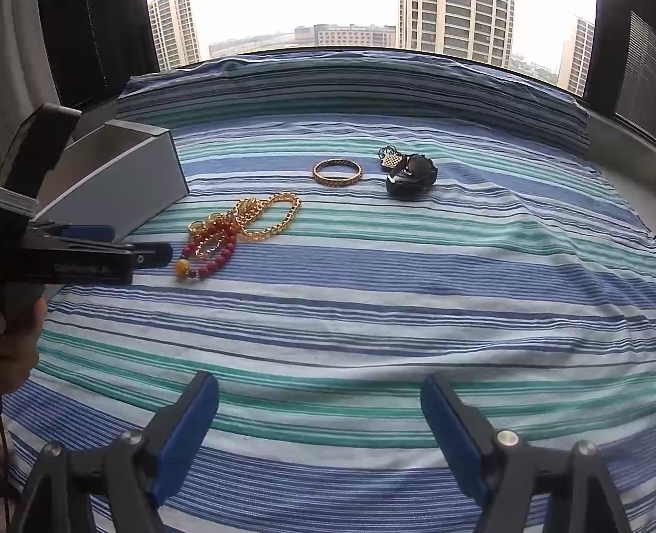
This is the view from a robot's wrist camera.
Q1. depth from camera for the spot at pixel column 519, row 304
A: 21.1 inches
B: 14.3 inches
C: 9.6 inches
A1. C

Q2. depth from camera for the spot at pixel column 347, row 82
A: 22.2 inches
B: 10.6 inches
A2. A

Q3. depth from camera for the spot at pixel column 268, row 196
A: 22.4 inches
B: 14.7 inches
A3. B

